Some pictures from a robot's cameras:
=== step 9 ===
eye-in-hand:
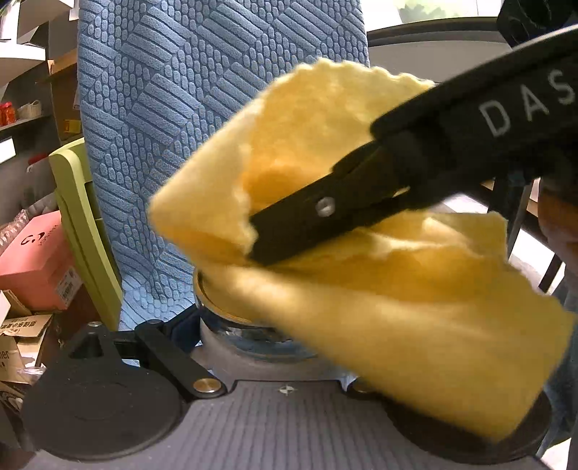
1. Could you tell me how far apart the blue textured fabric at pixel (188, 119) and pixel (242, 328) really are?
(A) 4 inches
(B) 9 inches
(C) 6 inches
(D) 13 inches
B
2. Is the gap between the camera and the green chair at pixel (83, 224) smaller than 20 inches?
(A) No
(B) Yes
B
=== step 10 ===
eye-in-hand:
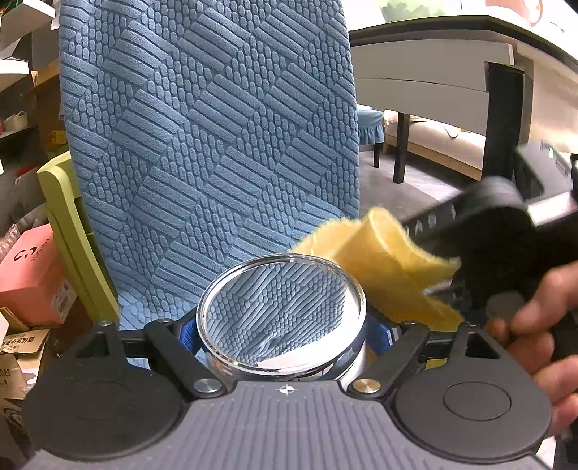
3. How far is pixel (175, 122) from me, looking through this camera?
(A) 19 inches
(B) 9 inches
B
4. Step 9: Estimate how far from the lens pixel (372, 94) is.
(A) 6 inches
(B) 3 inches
B
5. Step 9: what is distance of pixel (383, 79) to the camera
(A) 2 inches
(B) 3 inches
B
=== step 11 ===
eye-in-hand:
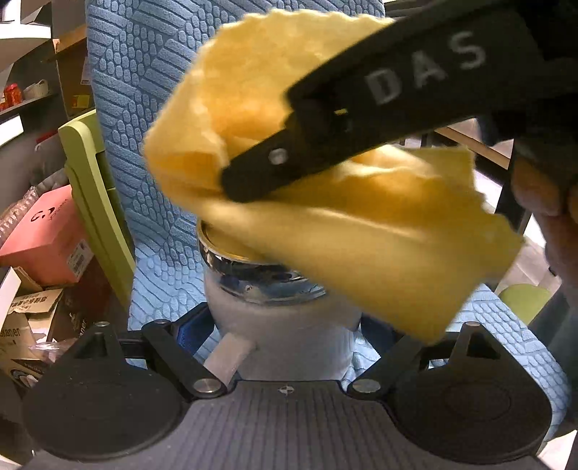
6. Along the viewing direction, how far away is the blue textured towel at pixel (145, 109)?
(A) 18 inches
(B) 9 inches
B
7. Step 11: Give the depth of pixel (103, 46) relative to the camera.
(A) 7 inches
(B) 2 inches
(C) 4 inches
A
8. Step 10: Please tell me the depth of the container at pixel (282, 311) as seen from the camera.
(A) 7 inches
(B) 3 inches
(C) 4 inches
C
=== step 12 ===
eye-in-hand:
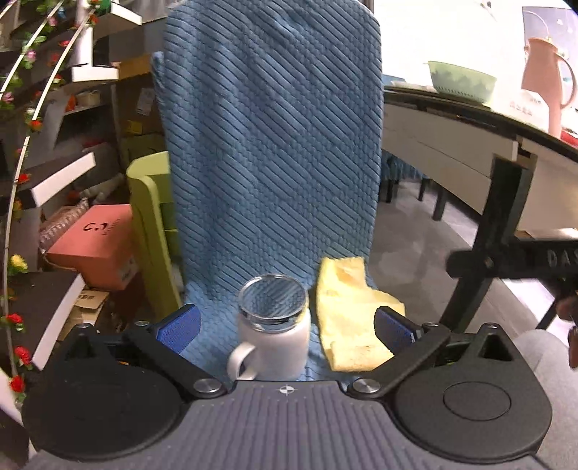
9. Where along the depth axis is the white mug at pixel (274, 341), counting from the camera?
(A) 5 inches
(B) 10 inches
B
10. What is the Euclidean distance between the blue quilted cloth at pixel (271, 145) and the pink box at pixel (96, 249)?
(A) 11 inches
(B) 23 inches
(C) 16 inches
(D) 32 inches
B
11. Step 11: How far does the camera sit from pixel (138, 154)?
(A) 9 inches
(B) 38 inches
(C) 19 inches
A
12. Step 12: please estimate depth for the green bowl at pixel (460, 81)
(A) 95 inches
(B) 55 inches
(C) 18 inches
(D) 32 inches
C
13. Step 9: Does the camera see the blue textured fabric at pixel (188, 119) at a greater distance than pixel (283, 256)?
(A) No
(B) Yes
B
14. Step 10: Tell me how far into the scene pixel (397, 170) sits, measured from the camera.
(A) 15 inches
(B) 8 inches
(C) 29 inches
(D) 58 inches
D
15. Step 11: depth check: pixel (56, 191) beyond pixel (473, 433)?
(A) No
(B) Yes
B
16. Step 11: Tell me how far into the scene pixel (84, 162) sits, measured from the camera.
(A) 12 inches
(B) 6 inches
A
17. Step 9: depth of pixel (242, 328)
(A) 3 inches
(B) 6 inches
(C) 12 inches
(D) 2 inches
A
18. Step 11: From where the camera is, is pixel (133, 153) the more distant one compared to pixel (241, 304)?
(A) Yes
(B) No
A
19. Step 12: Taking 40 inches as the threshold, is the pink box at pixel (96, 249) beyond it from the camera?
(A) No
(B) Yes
A
